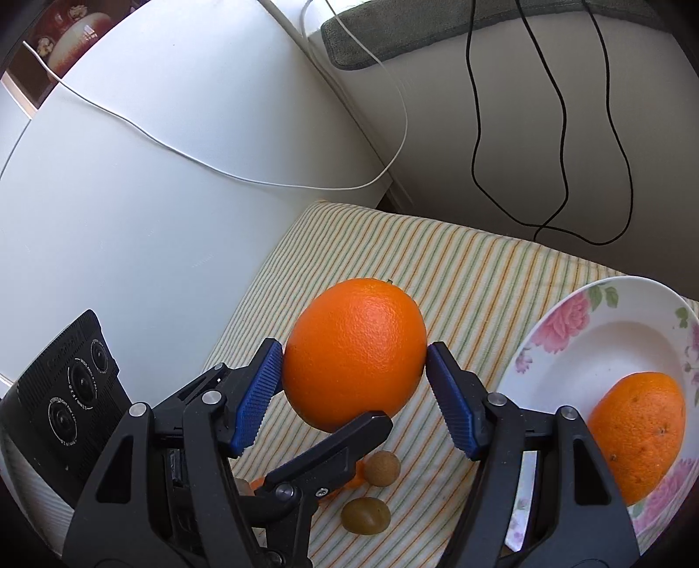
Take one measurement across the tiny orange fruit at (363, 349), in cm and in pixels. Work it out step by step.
Real size ≈ 6.1 cm
Edges: (282, 371), (426, 333)
Size in pixels = sqrt((426 - 282)^2 + (371 - 333)^2) = 149 px
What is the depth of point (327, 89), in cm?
33.4
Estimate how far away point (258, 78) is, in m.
0.263
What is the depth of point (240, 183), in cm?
30.1
